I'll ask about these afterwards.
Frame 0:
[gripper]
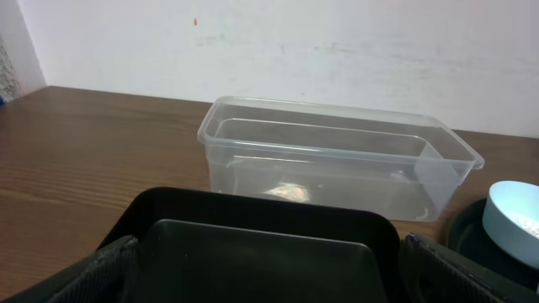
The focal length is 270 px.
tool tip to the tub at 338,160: 0.212m
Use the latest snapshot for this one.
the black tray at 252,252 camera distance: 0.284m
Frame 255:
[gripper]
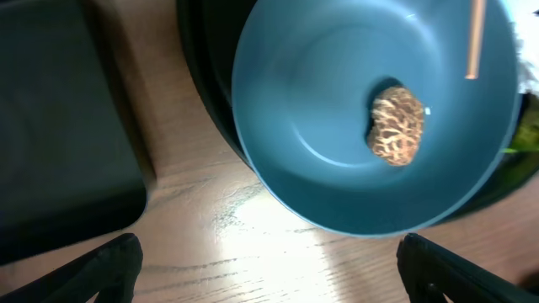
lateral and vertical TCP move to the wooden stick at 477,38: right 0.151m, up 0.060m
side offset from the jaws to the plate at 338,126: right 0.056m
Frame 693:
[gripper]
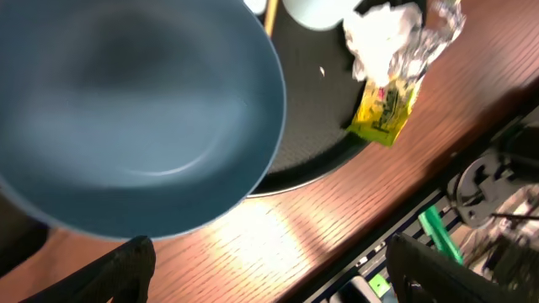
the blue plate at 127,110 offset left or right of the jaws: left 0.123m
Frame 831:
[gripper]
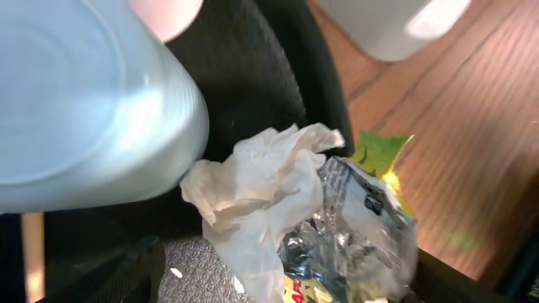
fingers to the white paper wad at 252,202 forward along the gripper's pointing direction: 0.026m
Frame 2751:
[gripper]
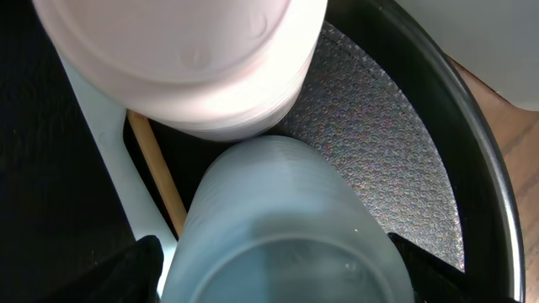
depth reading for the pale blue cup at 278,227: 0.057m
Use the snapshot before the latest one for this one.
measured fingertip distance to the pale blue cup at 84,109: 0.069m
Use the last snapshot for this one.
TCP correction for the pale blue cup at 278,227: right 0.002m, up 0.033m
